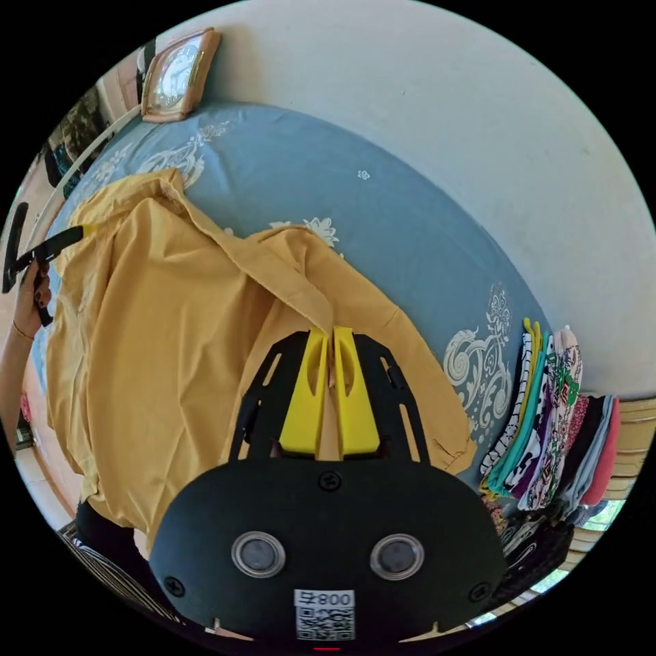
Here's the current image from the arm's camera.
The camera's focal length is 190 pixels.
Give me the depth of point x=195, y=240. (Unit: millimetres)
approx. 211 millimetres
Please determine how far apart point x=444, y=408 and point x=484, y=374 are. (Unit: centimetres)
approx. 13.3 centimetres
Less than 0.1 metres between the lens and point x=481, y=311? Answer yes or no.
no
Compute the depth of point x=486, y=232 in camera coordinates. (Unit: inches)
approx. 13.8 inches
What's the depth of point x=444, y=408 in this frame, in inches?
approx. 10.3 inches
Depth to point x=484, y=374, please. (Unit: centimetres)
approx. 29.8 centimetres
